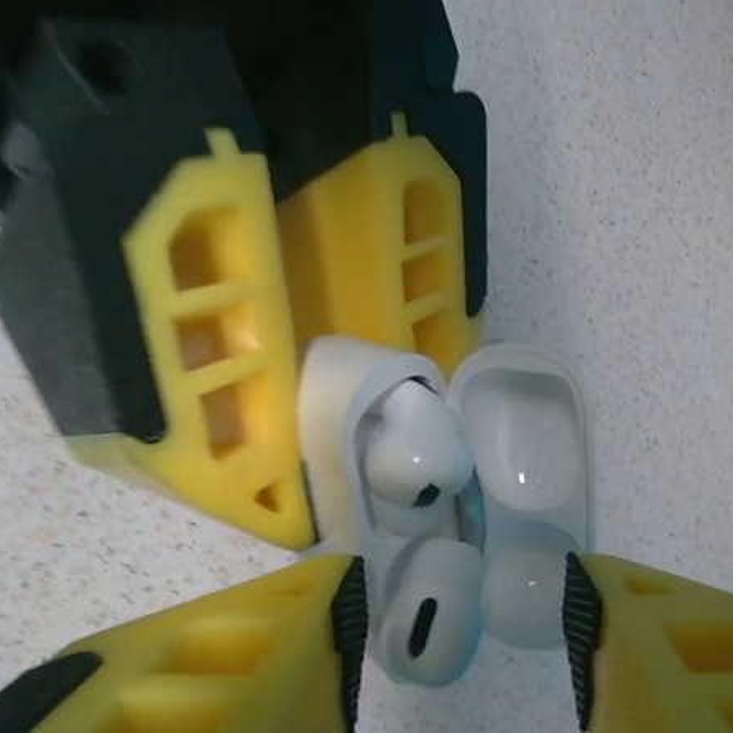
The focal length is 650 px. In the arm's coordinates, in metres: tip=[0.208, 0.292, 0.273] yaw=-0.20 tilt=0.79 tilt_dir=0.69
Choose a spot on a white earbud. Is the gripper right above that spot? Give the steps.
White earbud: at (416, 462)
Spot straight below the gripper: (441, 575)
Offset right in the image ~ -0.010 m
Offset up in the image ~ 0.017 m
Image right, in the arm's axes = (cos(yaw), sin(yaw)) = (cos(-0.20), sin(-0.20)) = (0.980, -0.199)
Image up, in the arm's axes = (-sin(yaw), cos(yaw)) = (0.199, 0.980)
Move = offset right * image right + offset up * image up = -0.010 * (0.980, -0.199) + 0.017 * (0.199, 0.980) = (-0.006, 0.019) m
New position = tip + move = (0.208, 0.292) + (-0.006, 0.019) = (0.202, 0.311) m
Distance to move = sqrt((-0.006)**2 + 0.019**2) = 0.01992 m
Lined up (within 0.02 m)? 0.01992 < 0.02, so yes
